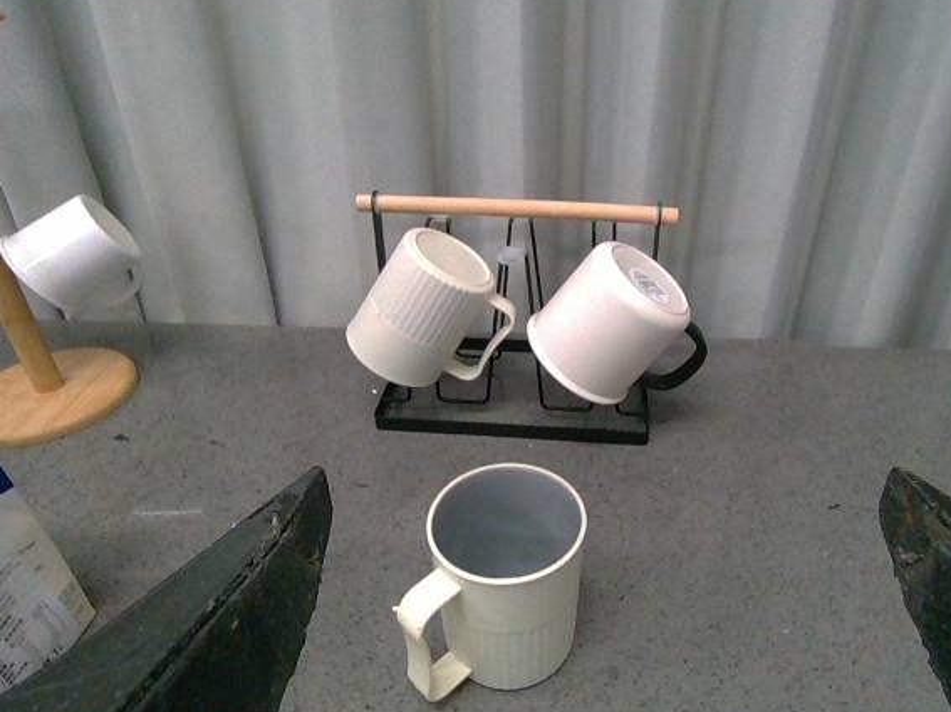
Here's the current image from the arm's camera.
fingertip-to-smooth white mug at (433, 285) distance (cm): 37.4
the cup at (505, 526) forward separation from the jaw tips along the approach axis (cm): 21.7
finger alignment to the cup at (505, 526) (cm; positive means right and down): [-2.8, 23.5]
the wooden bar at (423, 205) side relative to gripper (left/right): left
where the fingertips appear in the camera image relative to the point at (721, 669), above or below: above
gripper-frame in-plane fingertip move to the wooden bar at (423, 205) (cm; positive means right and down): [-9.9, 10.4]
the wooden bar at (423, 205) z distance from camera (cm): 52.1
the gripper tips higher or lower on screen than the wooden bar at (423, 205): lower
